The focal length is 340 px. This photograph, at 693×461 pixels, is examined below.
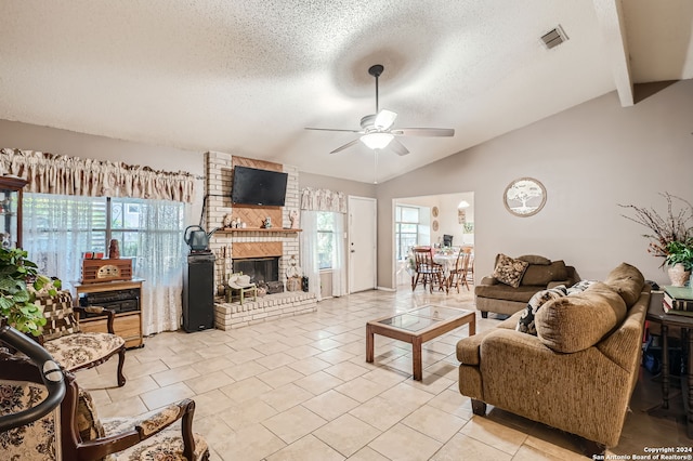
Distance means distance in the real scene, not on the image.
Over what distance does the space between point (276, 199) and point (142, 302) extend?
2.36 meters

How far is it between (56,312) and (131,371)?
2.73 feet

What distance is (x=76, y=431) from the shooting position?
1088 mm

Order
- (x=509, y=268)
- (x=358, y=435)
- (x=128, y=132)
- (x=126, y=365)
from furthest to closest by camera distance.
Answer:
(x=509, y=268) → (x=128, y=132) → (x=126, y=365) → (x=358, y=435)

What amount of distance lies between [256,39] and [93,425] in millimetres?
2810

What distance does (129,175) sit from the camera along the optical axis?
4.06 meters

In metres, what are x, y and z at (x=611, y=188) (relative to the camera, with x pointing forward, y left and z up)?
(4.68, -3.67, 0.58)

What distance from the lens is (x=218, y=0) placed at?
2.40m

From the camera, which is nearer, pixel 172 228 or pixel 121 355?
pixel 121 355

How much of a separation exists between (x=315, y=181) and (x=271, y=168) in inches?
40.5

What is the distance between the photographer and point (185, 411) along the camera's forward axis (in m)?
1.40

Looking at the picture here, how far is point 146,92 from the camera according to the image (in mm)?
3326

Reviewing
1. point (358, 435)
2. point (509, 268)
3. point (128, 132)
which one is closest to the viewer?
point (358, 435)

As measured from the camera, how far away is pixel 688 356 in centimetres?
215

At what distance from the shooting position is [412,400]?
8.55 feet

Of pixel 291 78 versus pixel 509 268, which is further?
pixel 509 268

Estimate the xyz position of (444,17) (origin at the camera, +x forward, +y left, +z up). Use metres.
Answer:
(2.90, -0.84, 1.83)

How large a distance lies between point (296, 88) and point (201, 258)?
2.47 meters

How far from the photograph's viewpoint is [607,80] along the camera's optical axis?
4363 mm

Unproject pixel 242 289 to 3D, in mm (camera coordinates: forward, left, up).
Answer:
(4703, 1456, -822)

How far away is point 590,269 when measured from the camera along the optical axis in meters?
4.86

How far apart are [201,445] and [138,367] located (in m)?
2.31

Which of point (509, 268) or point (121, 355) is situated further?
point (509, 268)
